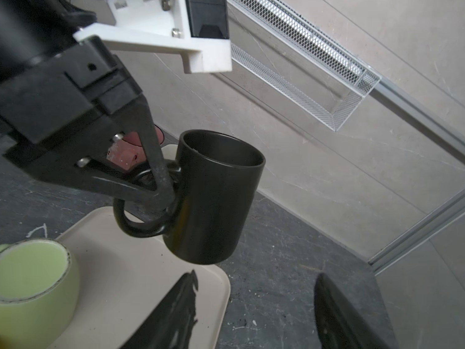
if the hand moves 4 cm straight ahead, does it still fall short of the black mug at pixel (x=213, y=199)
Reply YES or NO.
YES.
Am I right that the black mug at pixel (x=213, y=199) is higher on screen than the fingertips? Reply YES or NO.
YES.
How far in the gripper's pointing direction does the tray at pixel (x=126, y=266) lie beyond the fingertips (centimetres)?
The remaining forward travel before the fingers are even with the tray at pixel (x=126, y=266) is 16.4 cm.
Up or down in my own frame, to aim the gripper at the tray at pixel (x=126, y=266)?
In gripper coordinates, pointing straight at the tray at pixel (x=126, y=266) requires the gripper to move down.
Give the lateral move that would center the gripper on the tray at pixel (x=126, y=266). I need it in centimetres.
The TCP must translate sideways to align with the tray at pixel (x=126, y=266), by 19.9 cm left.
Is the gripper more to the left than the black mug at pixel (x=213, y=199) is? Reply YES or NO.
NO.
